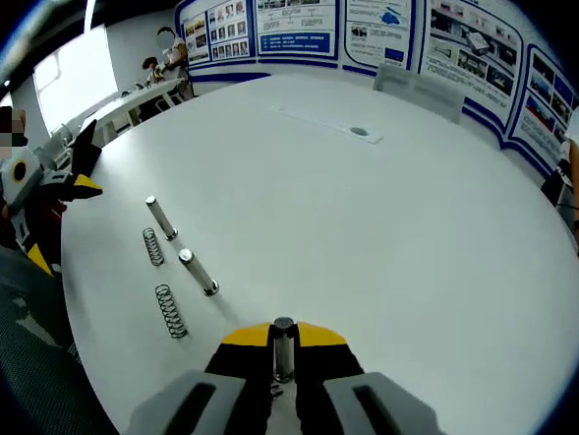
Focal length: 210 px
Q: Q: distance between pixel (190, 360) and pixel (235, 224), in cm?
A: approx 15.1 centimetres
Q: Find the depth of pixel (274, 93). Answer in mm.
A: 627 millimetres from the camera.
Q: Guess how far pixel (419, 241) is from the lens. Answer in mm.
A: I'd estimate 209 millimetres.
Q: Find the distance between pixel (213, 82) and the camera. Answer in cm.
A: Estimated at 294.3 centimetres.
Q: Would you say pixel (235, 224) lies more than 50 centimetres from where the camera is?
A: No
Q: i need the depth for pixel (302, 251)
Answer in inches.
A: Pixel (302, 251) sits about 8.1 inches away.
